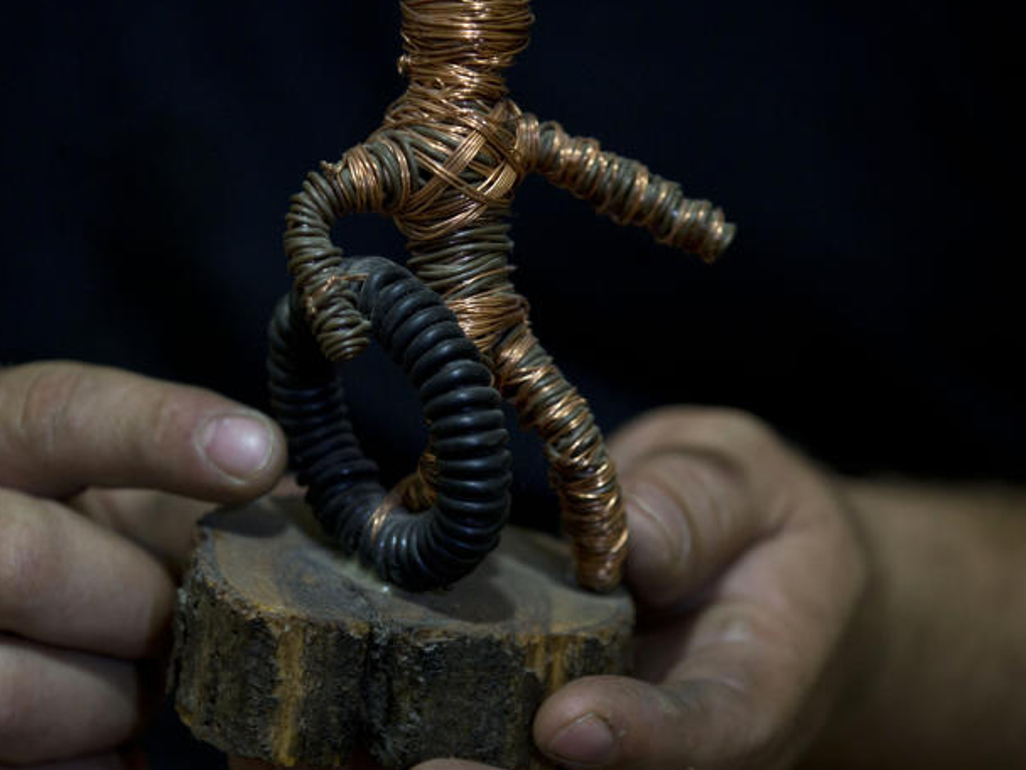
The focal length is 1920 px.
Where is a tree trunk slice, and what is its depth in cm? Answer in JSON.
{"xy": [377, 647], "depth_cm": 35.1}
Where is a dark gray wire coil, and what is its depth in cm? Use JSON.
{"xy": [441, 409], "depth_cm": 34.0}
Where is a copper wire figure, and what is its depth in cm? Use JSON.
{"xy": [468, 216], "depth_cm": 36.1}
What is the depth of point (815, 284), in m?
0.451
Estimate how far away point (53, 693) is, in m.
0.383
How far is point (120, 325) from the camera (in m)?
0.439
